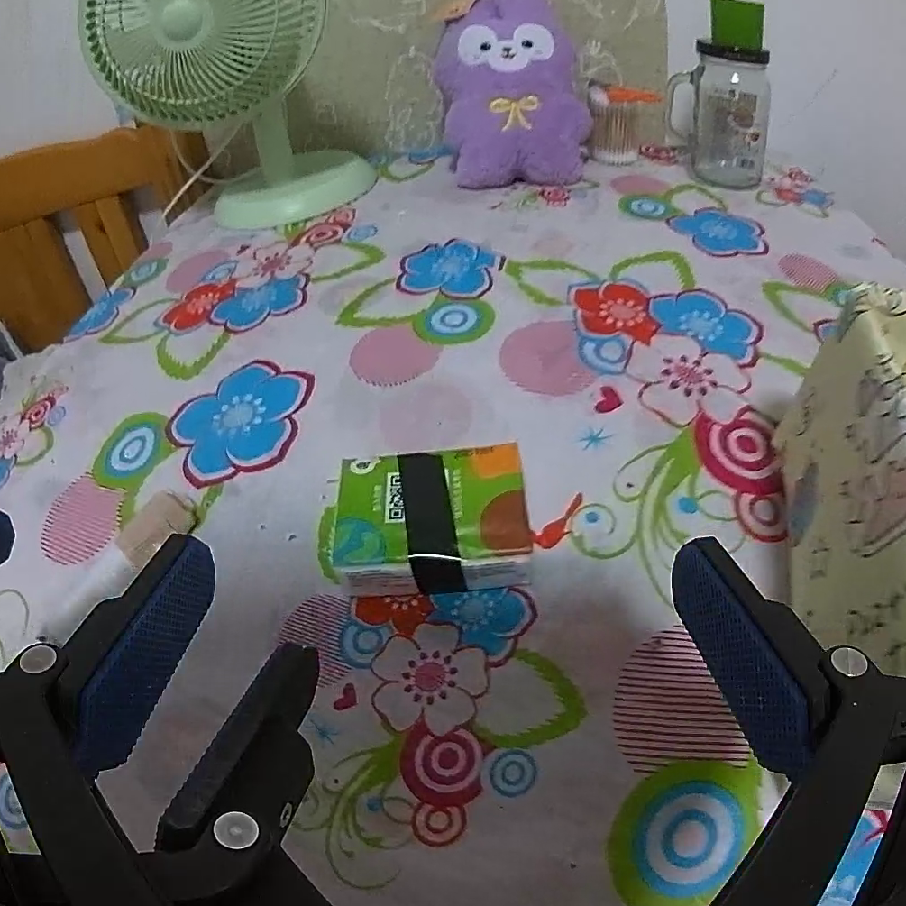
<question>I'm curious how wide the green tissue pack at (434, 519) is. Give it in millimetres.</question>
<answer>72</answer>
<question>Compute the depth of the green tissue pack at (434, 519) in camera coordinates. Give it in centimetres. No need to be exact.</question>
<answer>20</answer>
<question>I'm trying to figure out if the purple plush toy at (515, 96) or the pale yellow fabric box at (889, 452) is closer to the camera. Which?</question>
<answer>pale yellow fabric box</answer>
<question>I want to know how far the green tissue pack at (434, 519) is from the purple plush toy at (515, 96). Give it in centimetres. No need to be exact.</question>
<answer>40</answer>
